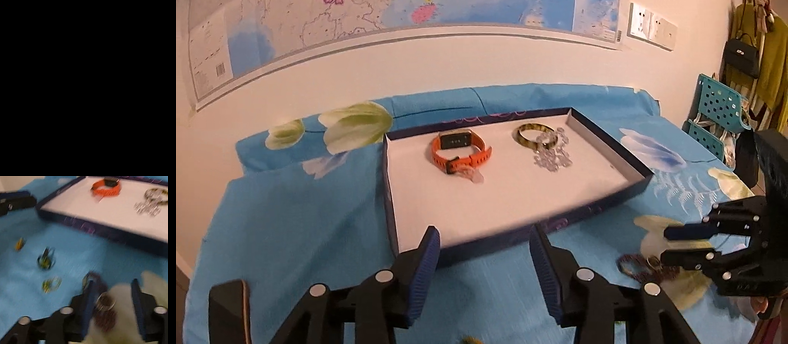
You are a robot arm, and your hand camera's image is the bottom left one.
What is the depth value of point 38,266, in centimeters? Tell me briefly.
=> 20 cm.
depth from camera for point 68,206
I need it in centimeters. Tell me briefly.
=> About 29 cm from the camera.
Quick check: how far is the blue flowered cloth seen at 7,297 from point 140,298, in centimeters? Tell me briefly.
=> Just about 18 cm.
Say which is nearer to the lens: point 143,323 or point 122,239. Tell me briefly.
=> I'd say point 143,323.
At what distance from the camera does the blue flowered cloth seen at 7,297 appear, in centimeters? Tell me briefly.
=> It's roughly 18 cm from the lens.
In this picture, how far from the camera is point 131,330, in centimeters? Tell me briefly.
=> Maybe 12 cm.
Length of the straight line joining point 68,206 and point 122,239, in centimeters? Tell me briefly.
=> It's about 17 cm.
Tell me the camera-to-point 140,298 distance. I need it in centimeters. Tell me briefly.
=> Estimated at 9 cm.
